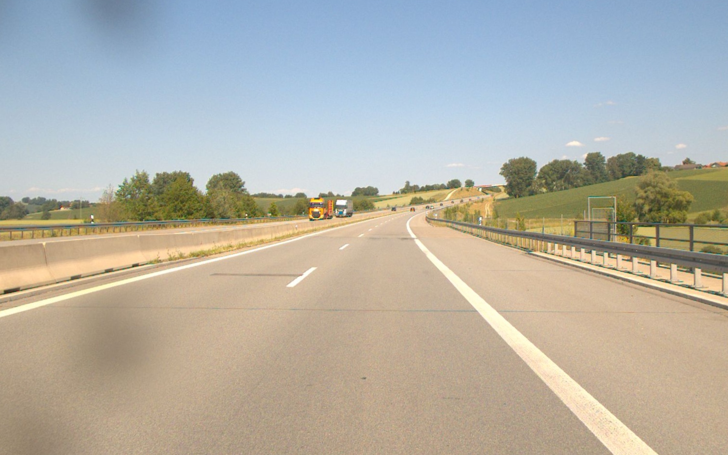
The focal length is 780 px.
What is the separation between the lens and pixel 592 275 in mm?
19821

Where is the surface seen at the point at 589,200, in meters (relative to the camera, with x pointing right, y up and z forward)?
(8.81, 1.02, 30.11)

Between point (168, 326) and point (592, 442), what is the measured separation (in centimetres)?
689

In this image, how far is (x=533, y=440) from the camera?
536 centimetres

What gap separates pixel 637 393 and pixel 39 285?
1221cm

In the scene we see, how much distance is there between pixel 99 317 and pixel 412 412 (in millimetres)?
6964

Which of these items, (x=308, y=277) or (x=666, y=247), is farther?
(x=666, y=247)

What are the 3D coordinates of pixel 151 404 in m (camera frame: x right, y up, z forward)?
(-1.69, -1.34, 6.34)

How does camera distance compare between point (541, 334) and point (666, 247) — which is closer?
point (541, 334)

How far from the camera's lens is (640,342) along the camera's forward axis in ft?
30.8

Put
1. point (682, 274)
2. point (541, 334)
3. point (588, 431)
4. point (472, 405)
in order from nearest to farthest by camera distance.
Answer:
point (588, 431), point (472, 405), point (541, 334), point (682, 274)

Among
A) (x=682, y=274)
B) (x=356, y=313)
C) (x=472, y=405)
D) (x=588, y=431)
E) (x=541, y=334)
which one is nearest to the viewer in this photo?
(x=588, y=431)

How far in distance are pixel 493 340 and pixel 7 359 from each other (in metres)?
5.49

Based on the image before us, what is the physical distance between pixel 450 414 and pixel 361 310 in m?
6.50

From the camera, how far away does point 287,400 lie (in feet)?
21.7

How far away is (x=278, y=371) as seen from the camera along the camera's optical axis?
7751 mm

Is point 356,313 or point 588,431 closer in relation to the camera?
point 588,431

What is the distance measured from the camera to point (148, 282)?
1742cm

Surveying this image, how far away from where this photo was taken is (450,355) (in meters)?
8.61

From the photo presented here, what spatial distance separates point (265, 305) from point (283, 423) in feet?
24.2

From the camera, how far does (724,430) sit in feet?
18.1

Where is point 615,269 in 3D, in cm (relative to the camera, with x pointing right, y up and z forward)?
(669, -106, 2051)

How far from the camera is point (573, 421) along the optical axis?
5.84 metres
